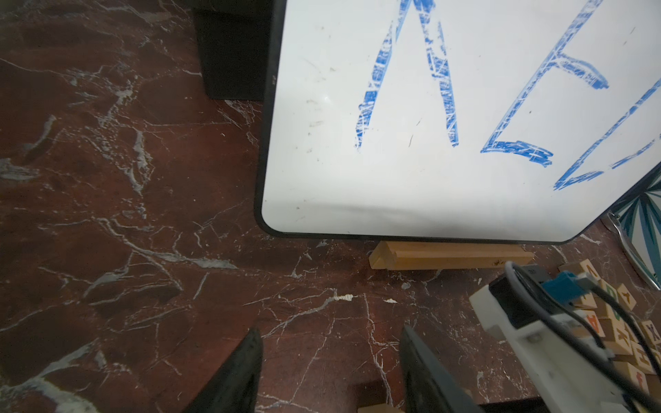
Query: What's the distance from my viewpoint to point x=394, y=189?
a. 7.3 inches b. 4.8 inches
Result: a
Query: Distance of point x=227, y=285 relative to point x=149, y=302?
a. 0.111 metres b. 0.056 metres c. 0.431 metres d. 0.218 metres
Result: b
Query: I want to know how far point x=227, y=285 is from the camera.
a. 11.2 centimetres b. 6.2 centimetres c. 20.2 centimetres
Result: c
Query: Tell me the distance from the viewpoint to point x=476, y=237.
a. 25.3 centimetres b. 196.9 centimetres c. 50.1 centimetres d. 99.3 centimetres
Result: a
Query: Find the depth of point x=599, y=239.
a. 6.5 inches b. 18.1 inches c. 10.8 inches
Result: b
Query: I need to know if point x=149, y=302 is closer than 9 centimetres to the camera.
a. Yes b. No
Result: b
